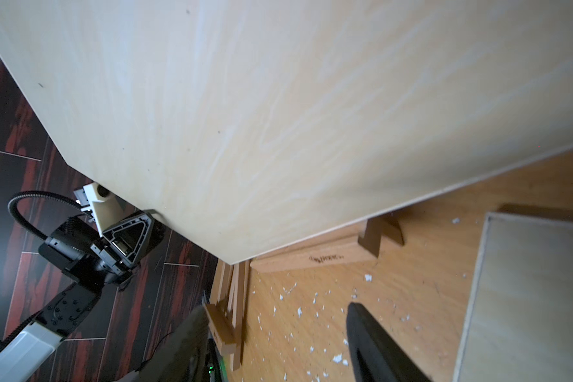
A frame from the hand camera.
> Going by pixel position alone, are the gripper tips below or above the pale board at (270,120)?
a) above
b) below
b
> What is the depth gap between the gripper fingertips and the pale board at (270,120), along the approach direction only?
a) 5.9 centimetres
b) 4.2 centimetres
a
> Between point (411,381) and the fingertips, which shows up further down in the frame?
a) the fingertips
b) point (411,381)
b
